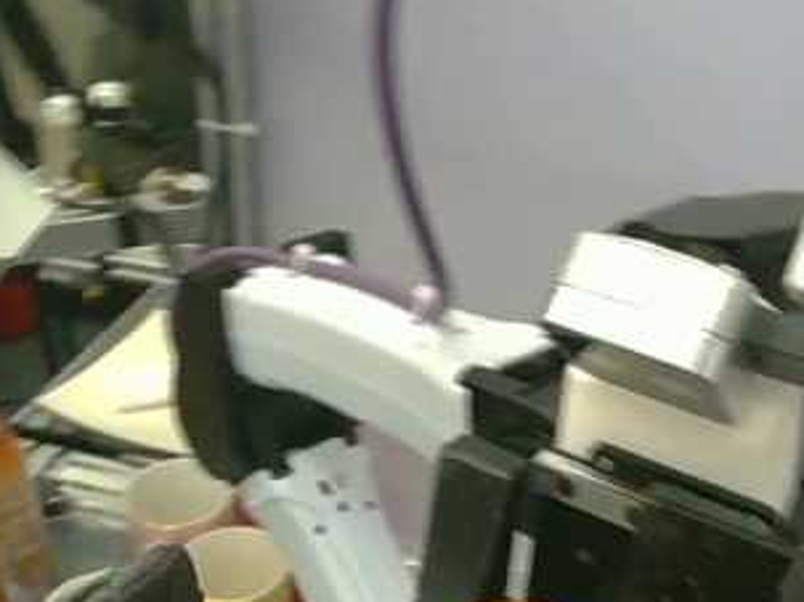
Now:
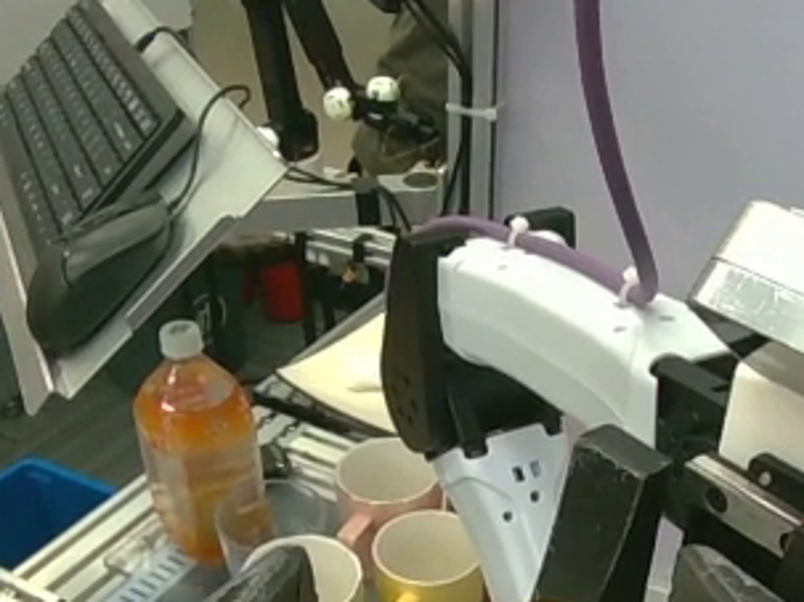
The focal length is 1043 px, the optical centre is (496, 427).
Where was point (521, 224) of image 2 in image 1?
[303, 250]
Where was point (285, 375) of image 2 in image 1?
[42, 403]
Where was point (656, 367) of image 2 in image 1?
[464, 378]
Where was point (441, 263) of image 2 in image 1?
[228, 295]
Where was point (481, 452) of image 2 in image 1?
[286, 471]
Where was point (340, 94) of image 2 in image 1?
[63, 101]
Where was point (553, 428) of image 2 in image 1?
[350, 440]
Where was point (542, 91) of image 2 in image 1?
[300, 104]
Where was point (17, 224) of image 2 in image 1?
out of view
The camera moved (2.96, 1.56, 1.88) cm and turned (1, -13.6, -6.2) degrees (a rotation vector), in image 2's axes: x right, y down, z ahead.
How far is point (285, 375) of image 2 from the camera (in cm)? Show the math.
Match in image 1: (42, 403)
Lens distortion: small
With the camera's turn undone = (42, 403) rotated by (-1, 13.6, 6.2) degrees = (317, 390)
Parallax in x = 317 - 285 = 32 px
Pixels from centre = 317 - 496 = -179 px
Depth = (focal length * move right - pixels from centre * move ahead) / parallax = (1043 * 2.96 - (-179) * 1.88) / 32 = (3087.28 - (-336.52)) / 32 = 3423.8 / 32 = 107.0 cm
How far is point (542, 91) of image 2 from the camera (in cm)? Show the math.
Match in image 1: (300, 104)
Lens distortion: small
With the camera's turn undone = (300, 104) rotated by (-1, 13.6, 6.2) degrees = (584, 122)
Parallax in x = 584 - 542 = 42 px
Pixels from centre = 584 - 496 = 88 px
Depth = (focal length * move right - pixels from centre * move ahead) / parallax = (1043 * 2.96 - 88 * 1.88) / 42 = (3087.28 - 165.44) / 42 = 2921.84 / 42 = 69.6 cm
